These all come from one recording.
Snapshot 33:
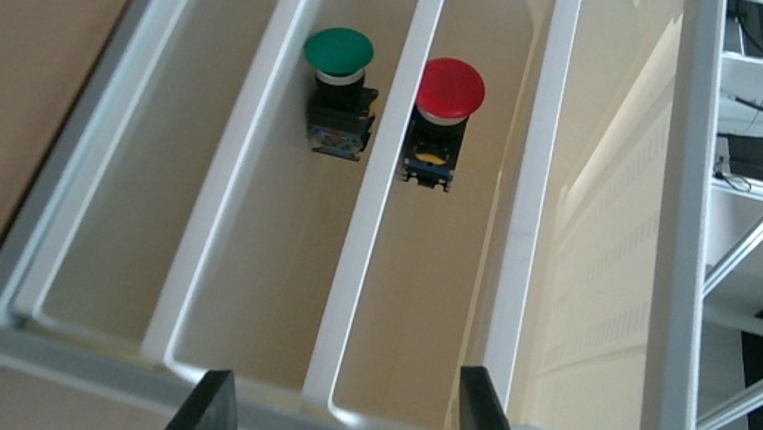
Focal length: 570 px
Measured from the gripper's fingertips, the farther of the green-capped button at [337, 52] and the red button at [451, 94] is the green-capped button.
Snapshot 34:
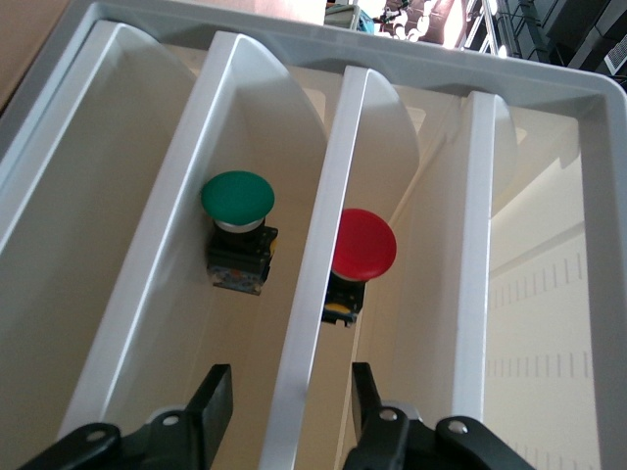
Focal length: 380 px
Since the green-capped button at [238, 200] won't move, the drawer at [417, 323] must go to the left in the image to meet it.
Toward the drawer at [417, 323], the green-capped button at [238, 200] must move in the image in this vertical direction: down.
